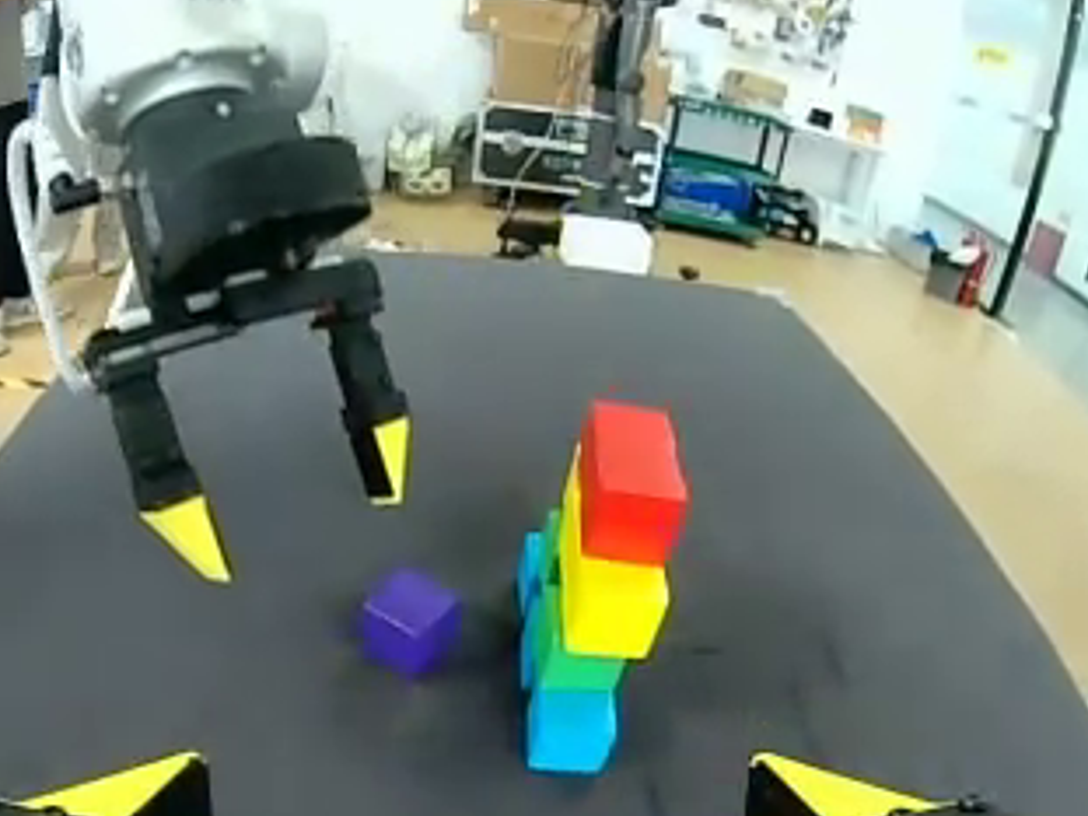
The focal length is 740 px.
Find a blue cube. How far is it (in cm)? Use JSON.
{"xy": [571, 723], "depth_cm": 27.6}
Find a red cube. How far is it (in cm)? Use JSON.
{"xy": [634, 481], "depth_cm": 24.3}
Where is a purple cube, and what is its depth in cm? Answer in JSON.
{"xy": [407, 618], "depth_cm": 30.3}
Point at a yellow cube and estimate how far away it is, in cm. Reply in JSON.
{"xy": [610, 600], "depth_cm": 24.8}
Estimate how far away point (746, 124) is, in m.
3.853
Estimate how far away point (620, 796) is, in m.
0.278
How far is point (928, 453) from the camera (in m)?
2.208
